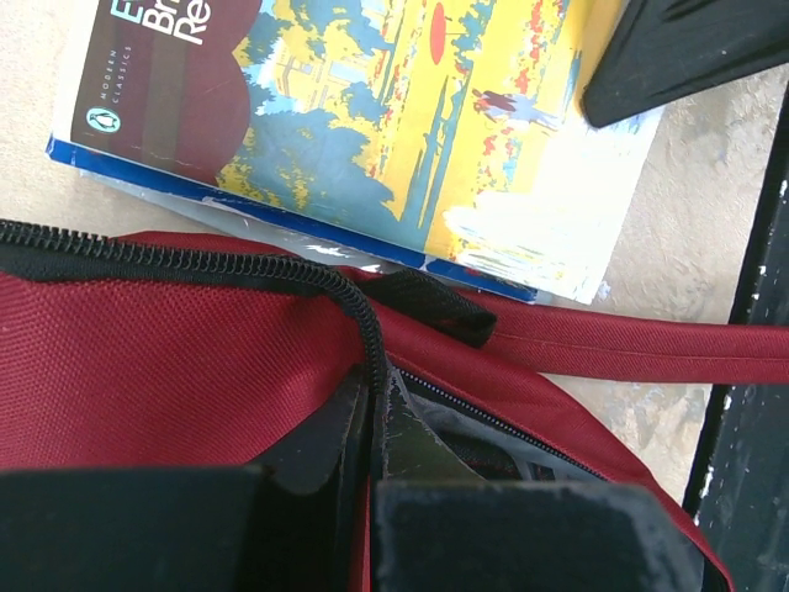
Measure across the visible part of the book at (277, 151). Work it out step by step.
Actual size ≈ 21.5 cm
Opposite edges: (51, 151), (647, 151)
Size in pixels = 647 - 51 = 596 px
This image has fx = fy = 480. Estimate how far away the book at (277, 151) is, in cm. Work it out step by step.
Depth = focal length * actual size / size in pixels = 480 * 21.5 / 596 = 17.3 cm
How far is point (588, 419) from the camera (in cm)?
21.2
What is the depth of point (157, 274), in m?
0.135
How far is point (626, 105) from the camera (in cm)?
15.3
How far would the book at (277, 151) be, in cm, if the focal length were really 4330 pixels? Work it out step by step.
Depth = focal length * actual size / size in pixels = 4330 * 21.5 / 596 = 156.2 cm
